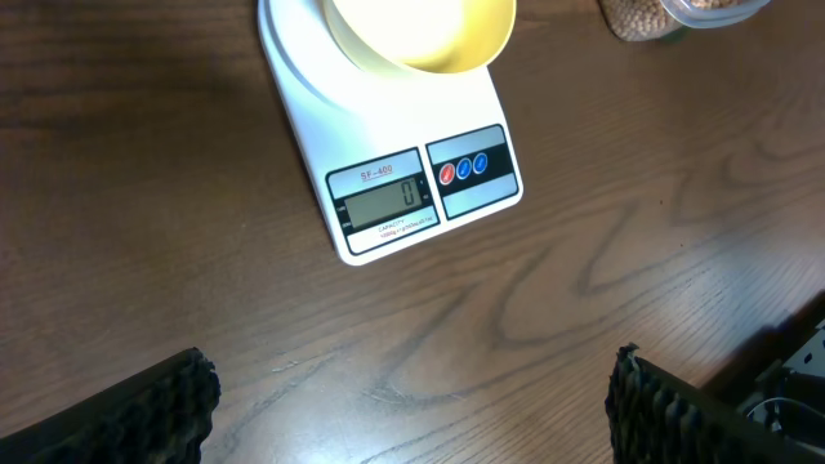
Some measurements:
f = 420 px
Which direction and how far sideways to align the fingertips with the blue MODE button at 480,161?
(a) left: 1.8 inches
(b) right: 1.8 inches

b

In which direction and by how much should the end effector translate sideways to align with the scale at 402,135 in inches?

left: 0.3 inches

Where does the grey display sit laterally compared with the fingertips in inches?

left: 0.6 inches

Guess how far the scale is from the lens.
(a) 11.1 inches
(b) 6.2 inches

a

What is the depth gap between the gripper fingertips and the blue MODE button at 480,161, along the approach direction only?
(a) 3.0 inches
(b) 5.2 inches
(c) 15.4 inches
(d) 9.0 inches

d

